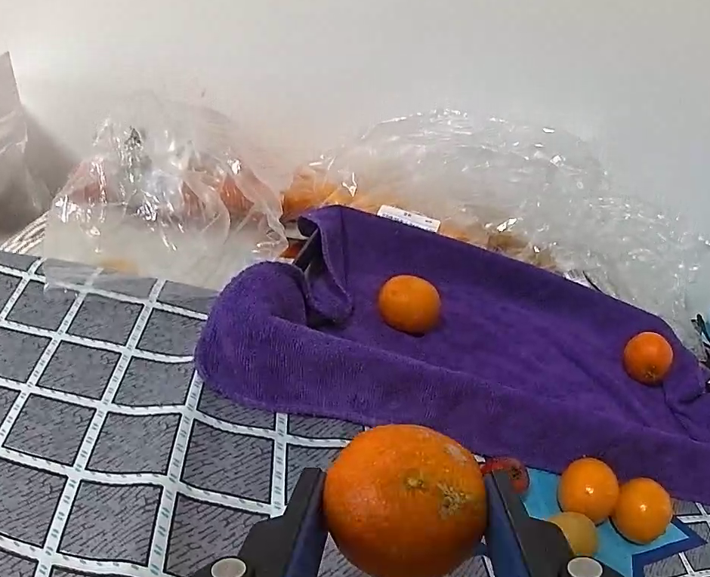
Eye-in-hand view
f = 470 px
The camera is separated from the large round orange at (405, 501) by 3.6 inches.
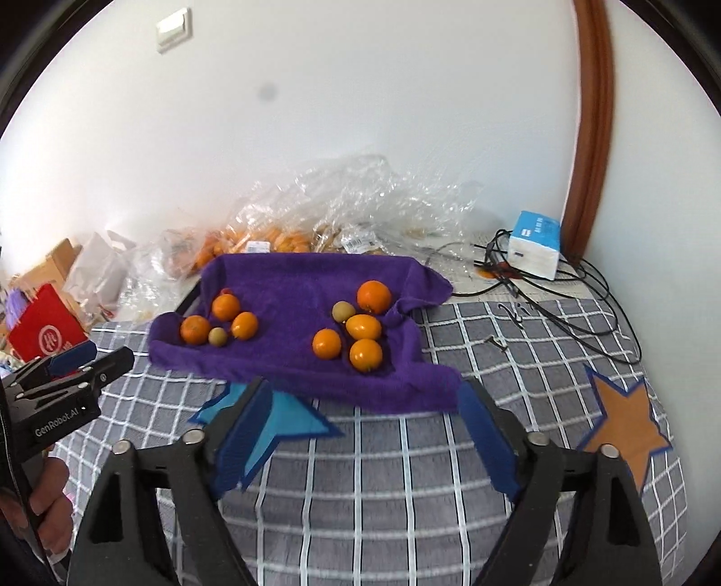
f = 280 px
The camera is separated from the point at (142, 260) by 15.4 inches.
